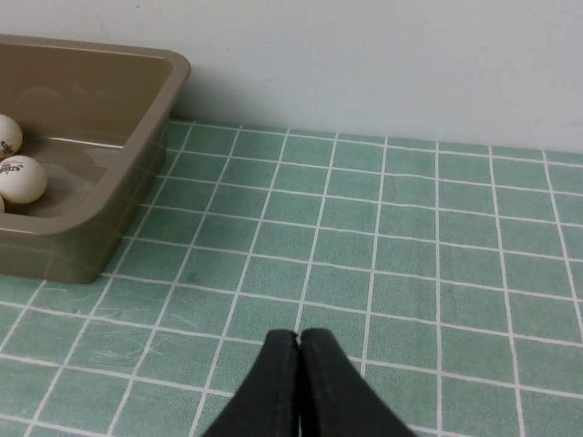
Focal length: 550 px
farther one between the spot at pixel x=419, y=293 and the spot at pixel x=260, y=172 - The spot at pixel x=260, y=172.
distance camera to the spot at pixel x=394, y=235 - 44.4 cm.
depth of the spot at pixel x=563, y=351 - 36.9 cm.
